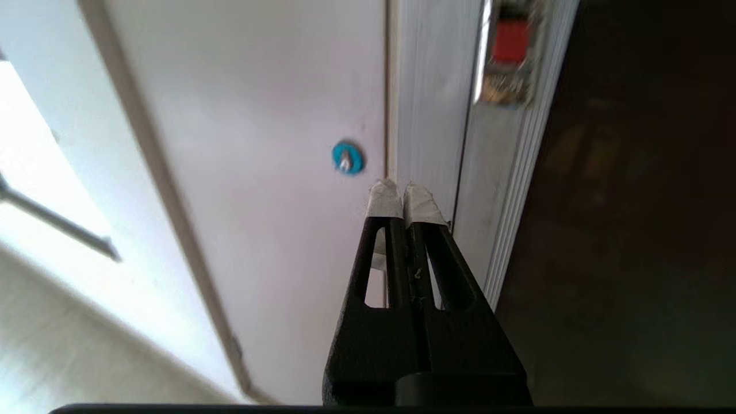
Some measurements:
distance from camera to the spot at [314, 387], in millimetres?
916 millimetres.
